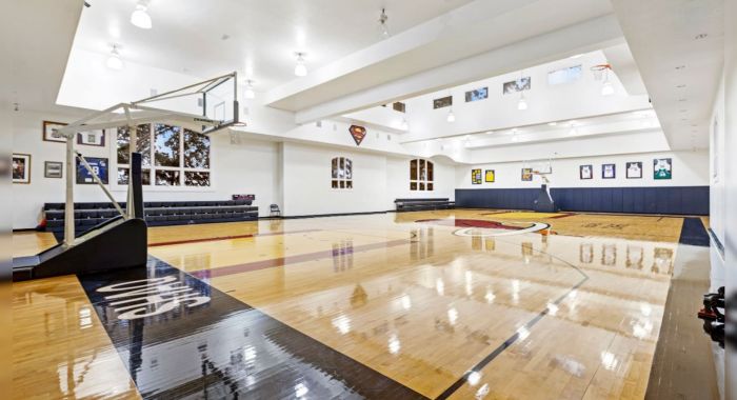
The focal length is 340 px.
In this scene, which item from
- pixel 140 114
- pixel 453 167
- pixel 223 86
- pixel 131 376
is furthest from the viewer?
pixel 453 167

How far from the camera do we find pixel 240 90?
982cm

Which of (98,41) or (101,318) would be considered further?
(98,41)

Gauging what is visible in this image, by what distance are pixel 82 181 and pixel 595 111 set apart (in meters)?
14.2

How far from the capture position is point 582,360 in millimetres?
2021

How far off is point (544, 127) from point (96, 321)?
52.7ft

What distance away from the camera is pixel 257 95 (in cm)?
1036

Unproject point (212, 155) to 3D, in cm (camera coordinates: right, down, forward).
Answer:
(-492, -141, 1082)

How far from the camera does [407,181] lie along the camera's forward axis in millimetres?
17500

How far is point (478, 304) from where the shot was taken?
2973 millimetres

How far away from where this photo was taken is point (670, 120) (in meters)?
8.39

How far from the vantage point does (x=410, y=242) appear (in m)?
6.52

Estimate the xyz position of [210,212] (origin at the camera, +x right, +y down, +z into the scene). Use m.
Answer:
(-4.81, 0.37, 10.44)

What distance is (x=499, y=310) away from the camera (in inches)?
112

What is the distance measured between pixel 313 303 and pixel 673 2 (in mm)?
4464

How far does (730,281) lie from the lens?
1778mm

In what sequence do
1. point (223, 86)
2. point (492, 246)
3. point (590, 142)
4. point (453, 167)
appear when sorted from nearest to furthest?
point (492, 246) → point (223, 86) → point (590, 142) → point (453, 167)

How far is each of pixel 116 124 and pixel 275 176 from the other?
8021 mm

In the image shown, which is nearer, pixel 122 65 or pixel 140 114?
pixel 140 114

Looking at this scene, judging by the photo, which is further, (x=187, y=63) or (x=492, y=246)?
(x=187, y=63)

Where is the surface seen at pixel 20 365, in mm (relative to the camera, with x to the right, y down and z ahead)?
(-1990, 948, 1966)

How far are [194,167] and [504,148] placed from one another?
47.5ft

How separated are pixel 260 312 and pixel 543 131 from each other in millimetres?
15545
